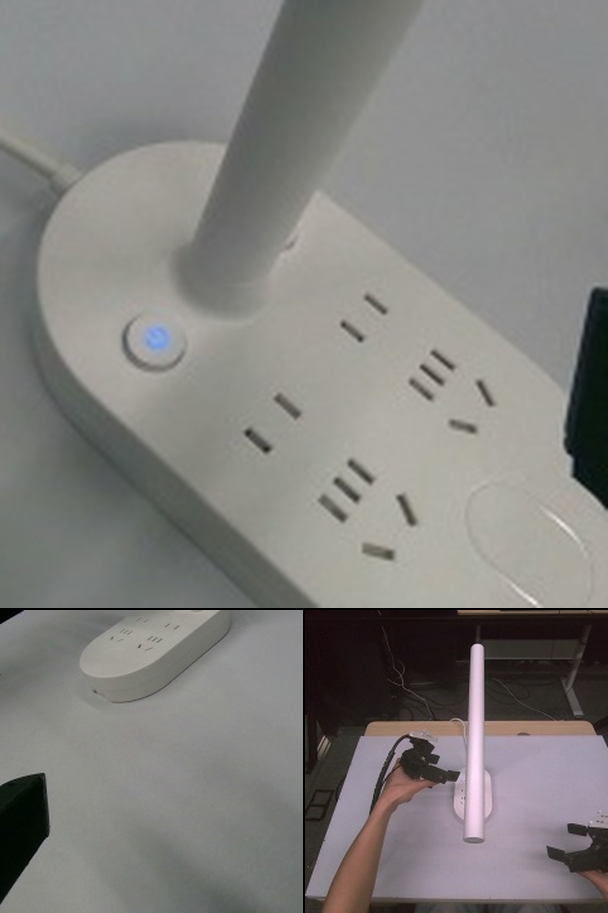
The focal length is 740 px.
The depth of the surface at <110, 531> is 192 mm.
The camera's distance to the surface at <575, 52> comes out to 370 mm.
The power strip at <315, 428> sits 193 mm from the camera.
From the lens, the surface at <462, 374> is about 217 mm away.
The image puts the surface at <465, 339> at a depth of 224 mm.
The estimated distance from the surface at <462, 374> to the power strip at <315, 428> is 49 mm.
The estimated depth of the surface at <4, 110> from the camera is 244 mm.
